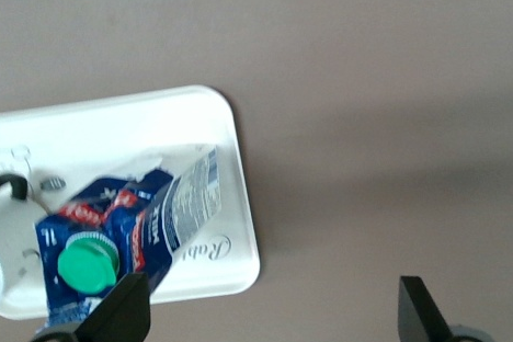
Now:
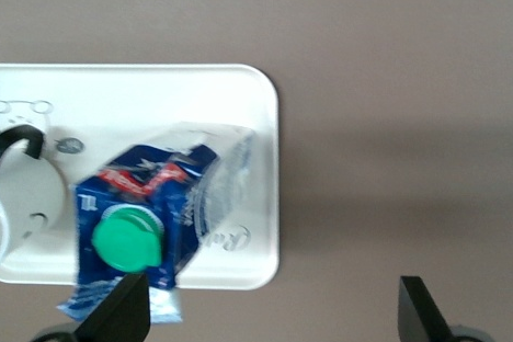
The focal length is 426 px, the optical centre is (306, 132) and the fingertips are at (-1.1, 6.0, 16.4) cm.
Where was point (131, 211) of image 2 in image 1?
[87, 240]
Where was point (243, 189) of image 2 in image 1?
[216, 200]
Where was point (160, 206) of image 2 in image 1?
[112, 231]
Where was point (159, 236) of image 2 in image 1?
[113, 258]
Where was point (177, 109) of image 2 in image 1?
[142, 135]
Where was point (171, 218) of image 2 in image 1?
[124, 240]
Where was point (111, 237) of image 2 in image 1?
[71, 265]
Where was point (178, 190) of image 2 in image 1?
[127, 214]
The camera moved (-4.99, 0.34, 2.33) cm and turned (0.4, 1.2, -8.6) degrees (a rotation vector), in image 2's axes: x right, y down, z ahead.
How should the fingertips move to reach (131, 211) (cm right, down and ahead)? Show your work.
Same point in image 1: (87, 240)
Lens distortion: small
Corrected for the turn = (87, 240) rotated by (-0.4, -1.2, 8.6) degrees = (61, 209)
Parallax in x = 61 - 131 = -70 px
Pixels from centre = 61 - 306 = -245 px
Depth = (focal length · move right - pixels from centre · move ahead) / parallax = (426 · (-4.99) - (-245) · 2.33) / (-70) = (-2125.74 - (-570.85)) / (-70) = -1554.89 / (-70) = 22.2 cm
Right of the camera = (x - centre x) · depth / focal length = (131 - 306) · 22.2 / 426 = -9.1 cm
Down from the camera = (y - centre y) · depth / focal length = (211 - 132) · 22.2 / 426 = 4.1 cm
Offset = (right, down, depth) - fingertips = (-9.1, 4.1, 22.2) - (-1.1, 6.0, 16.4) = (-8.0, -1.9, 5.8) cm
Is that point where the fingertips would close? no
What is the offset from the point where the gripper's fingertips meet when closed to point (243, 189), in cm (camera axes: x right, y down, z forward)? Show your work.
Same point in image 1: (216, 200)
Lens distortion: small
Corrected for the turn = (216, 200) rotated by (-0.4, -1.2, 8.6) degrees = (197, 188)
Parallax in x = 197 - 243 = -46 px
Pixels from centre = 197 - 306 = -109 px
Depth = (focal length · move right - pixels from centre · move ahead) / parallax = (426 · (-4.99) - (-109) · 2.33) / (-46) = (-2125.74 - (-253.97)) / (-46) = -1871.77 / (-46) = 40.7 cm
Right of the camera = (x - centre x) · depth / focal length = (243 - 306) · 40.7 / 426 = -6.0 cm
Down from the camera = (y - centre y) · depth / focal length = (189 - 132) · 40.7 / 426 = 5.4 cm
Offset = (right, down, depth) - fingertips = (-6.0, 5.4, 40.7) - (-1.1, 6.0, 16.4) = (-4.9, -0.6, 24.3) cm
Is that point where the fingertips would close? no
